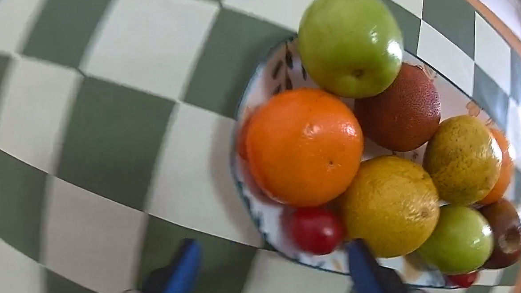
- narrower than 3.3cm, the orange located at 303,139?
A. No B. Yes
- A. No
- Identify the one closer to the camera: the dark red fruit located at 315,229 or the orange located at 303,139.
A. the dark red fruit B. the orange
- B. the orange
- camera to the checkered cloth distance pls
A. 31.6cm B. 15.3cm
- B. 15.3cm
